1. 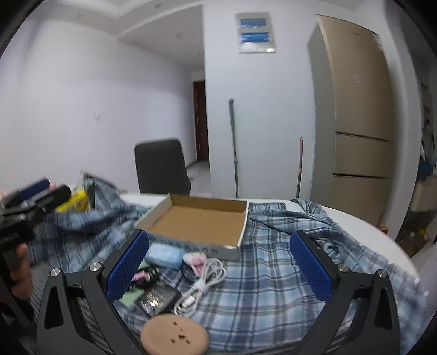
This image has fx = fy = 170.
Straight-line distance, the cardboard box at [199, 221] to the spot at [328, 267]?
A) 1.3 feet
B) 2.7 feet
A) 1.3 feet

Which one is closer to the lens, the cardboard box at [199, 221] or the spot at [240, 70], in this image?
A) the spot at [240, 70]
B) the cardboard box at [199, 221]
B) the cardboard box at [199, 221]

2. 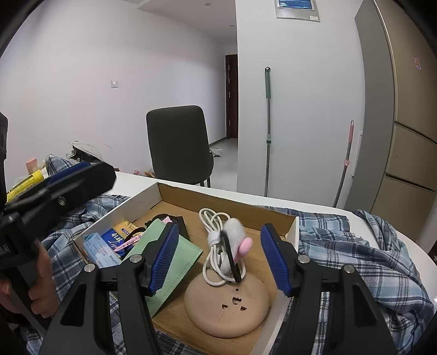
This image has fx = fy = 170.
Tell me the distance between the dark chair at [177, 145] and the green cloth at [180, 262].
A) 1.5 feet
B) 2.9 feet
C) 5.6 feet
B) 2.9 feet

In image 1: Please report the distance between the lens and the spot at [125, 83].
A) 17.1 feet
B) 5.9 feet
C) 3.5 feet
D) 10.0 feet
B) 5.9 feet

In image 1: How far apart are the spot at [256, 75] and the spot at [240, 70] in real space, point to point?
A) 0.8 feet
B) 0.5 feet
B) 0.5 feet

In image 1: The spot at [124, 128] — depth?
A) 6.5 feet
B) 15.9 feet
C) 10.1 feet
A) 6.5 feet

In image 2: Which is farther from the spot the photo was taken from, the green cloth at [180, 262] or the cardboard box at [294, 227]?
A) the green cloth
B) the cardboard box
B) the cardboard box

